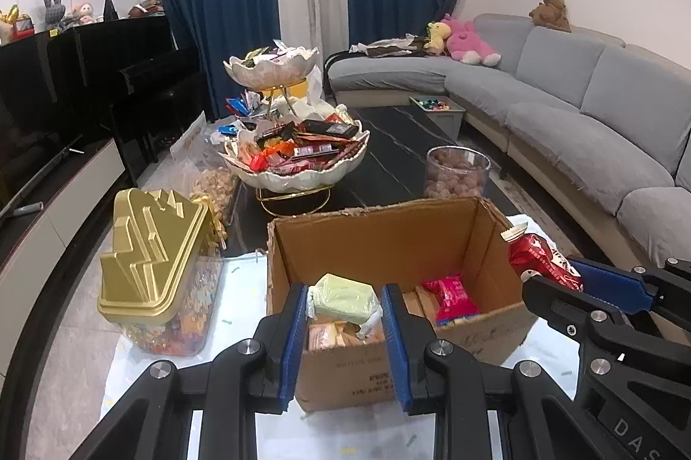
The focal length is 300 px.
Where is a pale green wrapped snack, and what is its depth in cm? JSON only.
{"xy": [344, 298], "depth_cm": 11.6}
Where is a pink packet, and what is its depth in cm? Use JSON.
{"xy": [450, 299], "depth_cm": 33.1}
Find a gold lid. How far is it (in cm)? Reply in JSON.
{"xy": [154, 255], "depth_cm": 29.4}
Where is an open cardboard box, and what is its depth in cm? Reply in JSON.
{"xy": [396, 236], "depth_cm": 32.5}
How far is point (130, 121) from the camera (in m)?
1.39
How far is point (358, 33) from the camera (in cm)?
227.2
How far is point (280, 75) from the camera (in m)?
0.50
